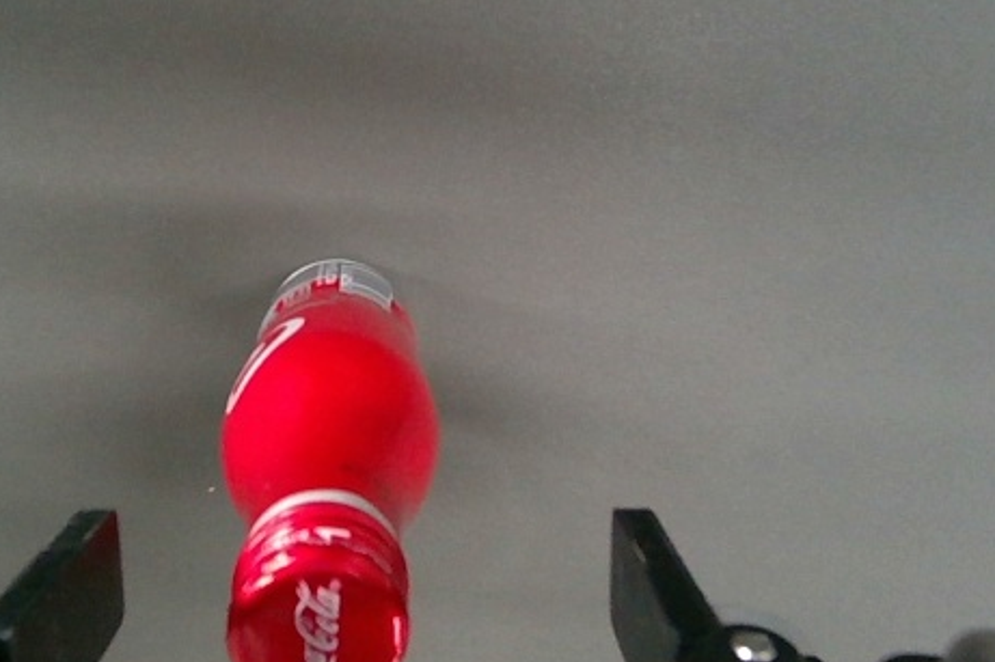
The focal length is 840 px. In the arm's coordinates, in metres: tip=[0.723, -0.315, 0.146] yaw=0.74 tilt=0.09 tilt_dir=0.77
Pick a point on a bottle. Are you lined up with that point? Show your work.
Bottle: pixel (326, 421)
Spot straight below the gripper: (356, 523)
Gap right in the image ≈ -0.006 m
Gap up in the image ≈ 0.013 m
Image right, in the arm's axes = (cos(yaw), sin(yaw)) = (cos(0.74), sin(0.74)) = (0.738, 0.674)
Image up, in the arm's axes = (-sin(yaw), cos(yaw)) = (-0.674, 0.738)
Move = gap right × image right + gap up × image up = -0.006 × (0.738, 0.674) + 0.013 × (-0.674, 0.738) = (-0.013, 0.006) m
Goal = tip + move = (0.723, -0.315) + (-0.013, 0.006) = (0.710, -0.309) m
Length of the move = √((-0.013)² + 0.006²) = 0.014 m
Lined up (within 0.02 m)? 0.014 < 0.02, so yes
